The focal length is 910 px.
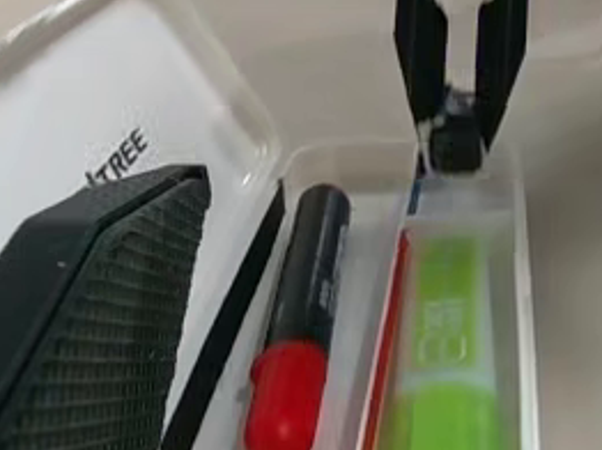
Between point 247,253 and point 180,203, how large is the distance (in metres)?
0.197

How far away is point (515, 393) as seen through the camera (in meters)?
0.219

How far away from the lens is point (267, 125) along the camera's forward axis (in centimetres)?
34.8

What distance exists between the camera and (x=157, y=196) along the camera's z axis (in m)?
0.094

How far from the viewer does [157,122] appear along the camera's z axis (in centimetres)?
29.8

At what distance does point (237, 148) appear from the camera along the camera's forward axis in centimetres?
33.4

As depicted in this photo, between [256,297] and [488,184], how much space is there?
0.094 metres

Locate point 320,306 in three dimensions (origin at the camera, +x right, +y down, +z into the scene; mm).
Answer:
(6, 23, 261)

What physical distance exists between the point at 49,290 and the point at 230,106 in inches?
10.74

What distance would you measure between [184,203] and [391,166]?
0.248m

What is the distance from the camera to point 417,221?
11.61 inches

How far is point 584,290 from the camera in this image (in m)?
0.272

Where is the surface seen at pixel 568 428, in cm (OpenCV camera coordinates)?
(6.7, 5.1, 22.5)

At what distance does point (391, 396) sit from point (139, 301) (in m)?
0.154

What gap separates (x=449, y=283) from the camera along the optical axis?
0.853 feet

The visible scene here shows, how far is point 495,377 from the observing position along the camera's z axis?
0.736 ft

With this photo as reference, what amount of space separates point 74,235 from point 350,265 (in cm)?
22.1

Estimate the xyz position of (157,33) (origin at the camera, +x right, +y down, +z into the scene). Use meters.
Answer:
(-0.049, -0.067, 0.321)
